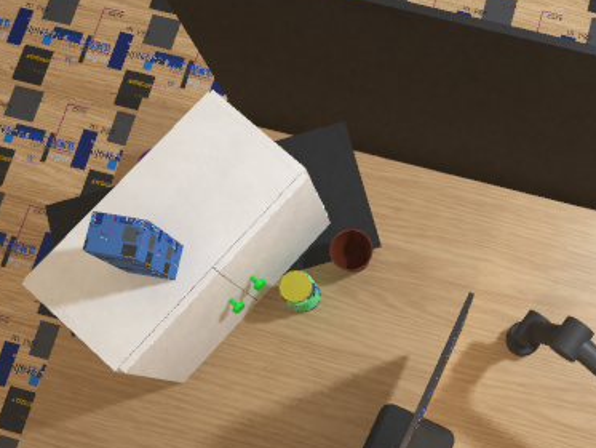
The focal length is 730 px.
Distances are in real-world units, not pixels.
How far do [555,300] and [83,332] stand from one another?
930 mm

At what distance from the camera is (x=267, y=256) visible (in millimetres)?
1458

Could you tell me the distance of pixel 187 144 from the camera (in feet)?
4.56

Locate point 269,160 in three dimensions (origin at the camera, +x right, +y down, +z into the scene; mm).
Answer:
(-50, -113, 1356)

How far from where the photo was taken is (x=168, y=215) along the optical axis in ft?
4.46

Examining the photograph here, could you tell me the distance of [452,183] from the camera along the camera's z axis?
1606 millimetres

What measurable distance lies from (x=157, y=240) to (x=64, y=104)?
1.56m

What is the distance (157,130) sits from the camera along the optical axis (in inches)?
69.26

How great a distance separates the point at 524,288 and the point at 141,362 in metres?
0.79

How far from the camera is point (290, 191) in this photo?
1.33 meters

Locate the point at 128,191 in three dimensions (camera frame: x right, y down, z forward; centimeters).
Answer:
(-29.8, -5.6, 138.5)

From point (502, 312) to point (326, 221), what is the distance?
0.43m

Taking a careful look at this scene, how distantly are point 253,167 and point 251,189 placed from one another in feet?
0.14

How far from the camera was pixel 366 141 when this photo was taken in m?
2.27

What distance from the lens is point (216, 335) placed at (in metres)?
1.54

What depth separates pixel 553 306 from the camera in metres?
1.49

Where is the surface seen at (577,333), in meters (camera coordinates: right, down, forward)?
(0.464, 0.181, 1.154)
